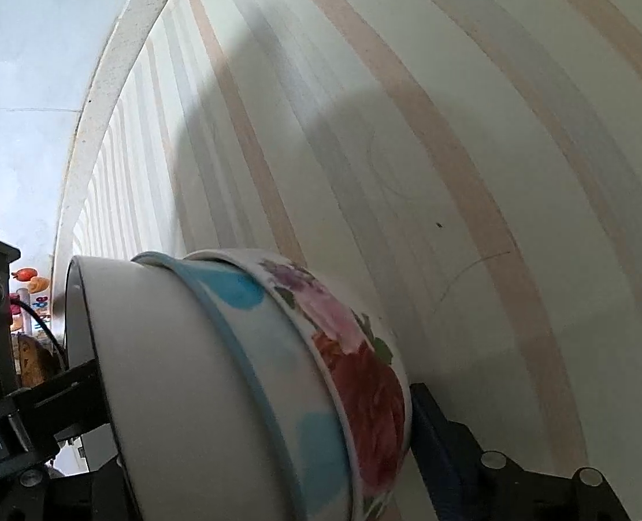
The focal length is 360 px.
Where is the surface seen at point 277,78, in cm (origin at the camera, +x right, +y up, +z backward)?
(-2.1, 9.0, -15.8)

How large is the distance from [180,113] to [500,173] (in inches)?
8.61

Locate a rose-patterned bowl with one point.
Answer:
(364, 384)

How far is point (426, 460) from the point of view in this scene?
0.279 ft

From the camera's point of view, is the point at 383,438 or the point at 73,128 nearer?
the point at 383,438

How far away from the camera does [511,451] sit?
0.089 meters

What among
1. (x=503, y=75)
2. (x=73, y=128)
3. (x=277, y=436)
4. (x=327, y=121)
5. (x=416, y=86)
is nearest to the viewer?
(x=277, y=436)

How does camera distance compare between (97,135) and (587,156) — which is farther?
(97,135)

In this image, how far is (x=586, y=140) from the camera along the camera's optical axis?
74mm

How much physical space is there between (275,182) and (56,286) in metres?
0.740

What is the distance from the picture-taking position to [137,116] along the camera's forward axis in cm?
29.5

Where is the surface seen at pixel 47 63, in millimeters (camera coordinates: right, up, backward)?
(-290, 225, -256)

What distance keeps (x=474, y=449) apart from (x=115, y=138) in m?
0.431

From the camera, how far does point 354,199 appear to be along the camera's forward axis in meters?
0.130

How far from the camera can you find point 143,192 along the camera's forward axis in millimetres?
277

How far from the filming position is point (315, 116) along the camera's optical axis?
14.2cm

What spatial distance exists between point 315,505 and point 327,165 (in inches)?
4.63

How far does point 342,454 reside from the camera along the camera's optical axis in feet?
0.237
